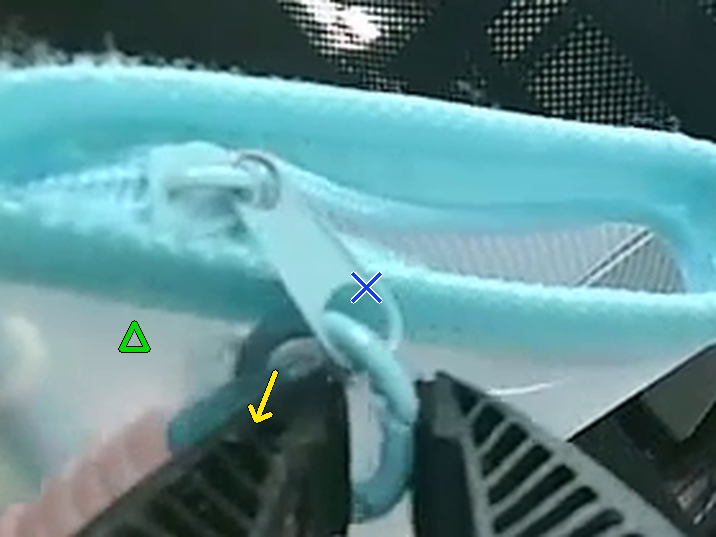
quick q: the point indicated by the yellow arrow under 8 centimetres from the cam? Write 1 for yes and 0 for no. 0
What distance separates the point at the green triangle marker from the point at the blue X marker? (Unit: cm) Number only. 3
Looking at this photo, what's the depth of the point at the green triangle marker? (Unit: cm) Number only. 14
